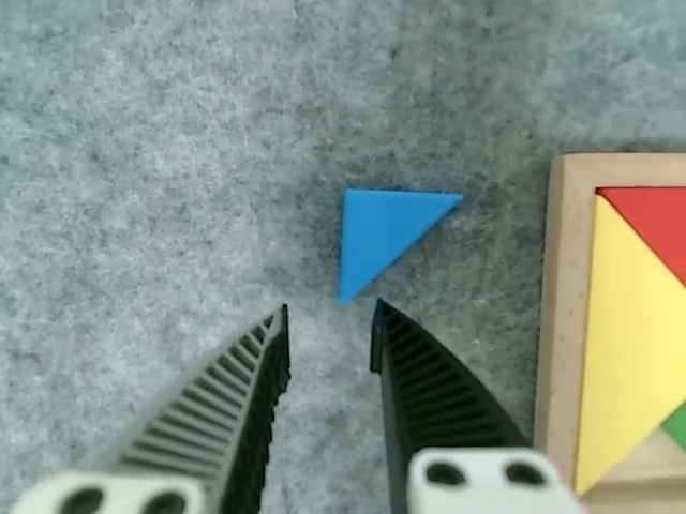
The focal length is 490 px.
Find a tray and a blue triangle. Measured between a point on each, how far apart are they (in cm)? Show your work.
Tray: at (560, 322), depth ≈ 13.6 cm
Blue triangle: at (381, 235), depth ≈ 13.0 cm
Gap across the image ≈ 5.6 cm
Depth gap = 13.6 - 13.0 = 0.6 cm
Total distance = √(gap across the image² + depth gap²) = √(5.6² + 0.6²) = 5.6 cm
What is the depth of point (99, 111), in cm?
12.7
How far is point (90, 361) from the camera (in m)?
0.137
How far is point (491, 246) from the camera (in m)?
0.140
